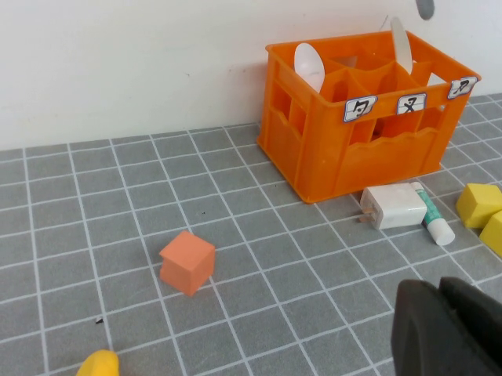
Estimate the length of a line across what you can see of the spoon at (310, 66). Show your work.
Actual span ≈ 4.6 cm
Edges: (295, 51), (323, 79)
Apparent span = √((323 − 295)² + (79 − 51)²) = 40 px
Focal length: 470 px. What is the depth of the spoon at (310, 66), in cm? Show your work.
Distance from the camera = focal length × actual span ÷ apparent span = 470 × 4.6 ÷ 40 = 54.0 cm
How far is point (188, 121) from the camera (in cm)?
62.0
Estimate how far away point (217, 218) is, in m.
0.50
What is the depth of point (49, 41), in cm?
50.2
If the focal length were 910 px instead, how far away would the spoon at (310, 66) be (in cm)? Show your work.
Distance from the camera = focal length × actual span ÷ apparent span = 910 × 4.6 ÷ 40 = 104.7 cm
